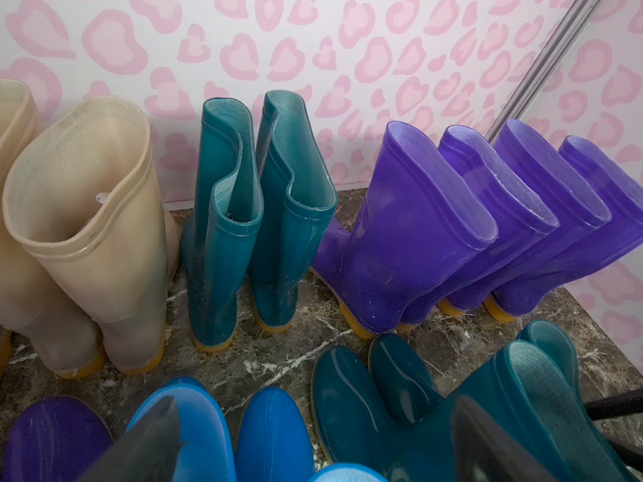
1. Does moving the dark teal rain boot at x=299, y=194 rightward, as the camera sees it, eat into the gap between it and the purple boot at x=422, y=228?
Yes
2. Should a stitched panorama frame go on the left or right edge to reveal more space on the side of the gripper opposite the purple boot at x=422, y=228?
Left
